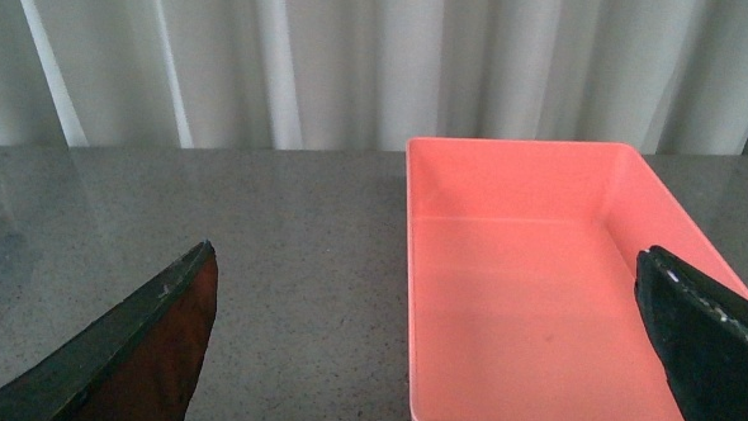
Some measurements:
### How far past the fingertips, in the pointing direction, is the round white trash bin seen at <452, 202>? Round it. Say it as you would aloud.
No round white trash bin in view

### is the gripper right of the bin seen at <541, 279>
No

